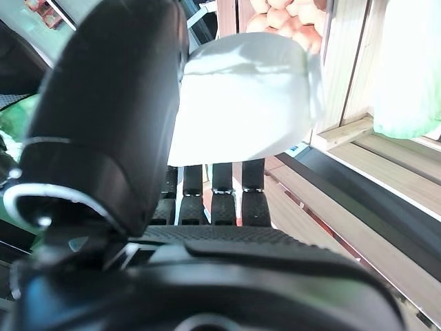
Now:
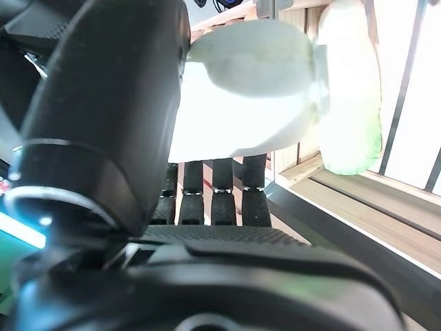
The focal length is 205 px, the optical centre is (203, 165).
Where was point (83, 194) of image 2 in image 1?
on the gripper
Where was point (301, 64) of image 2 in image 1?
moved
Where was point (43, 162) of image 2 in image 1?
on the gripper
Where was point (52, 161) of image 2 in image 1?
on the gripper
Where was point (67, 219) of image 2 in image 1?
on the gripper
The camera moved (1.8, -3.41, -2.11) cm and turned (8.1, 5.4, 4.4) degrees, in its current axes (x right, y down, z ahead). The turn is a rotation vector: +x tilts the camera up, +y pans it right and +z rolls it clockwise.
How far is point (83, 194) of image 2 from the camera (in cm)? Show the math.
In image 1: it moves with the camera, so can't triangulate
Depth by eye: about 5.0 cm
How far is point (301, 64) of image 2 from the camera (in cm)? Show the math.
In image 1: it moved, so can't triangulate
Depth by eye: about 10.3 cm
